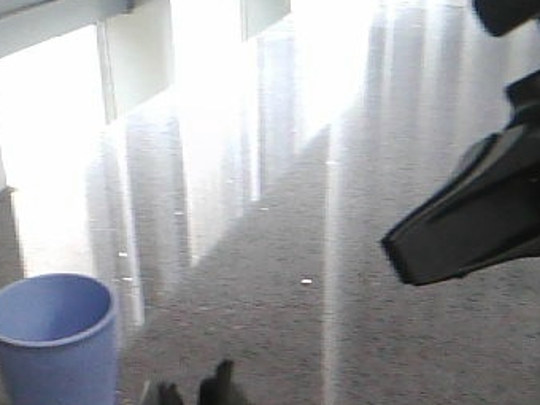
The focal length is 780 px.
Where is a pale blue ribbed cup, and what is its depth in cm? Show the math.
Location: (50, 324)
Edge pixels: (7, 389), (117, 351)
Size in pixels = √((117 − 7)² + (389 − 351)²) = 116 px
Real size ≈ 7.0 cm
Distance from the camera = focal length × real size / size in pixels = 780 × 7.0 / 116 = 47.1 cm
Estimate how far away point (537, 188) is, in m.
0.312
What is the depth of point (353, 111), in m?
1.139
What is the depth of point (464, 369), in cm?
58.7
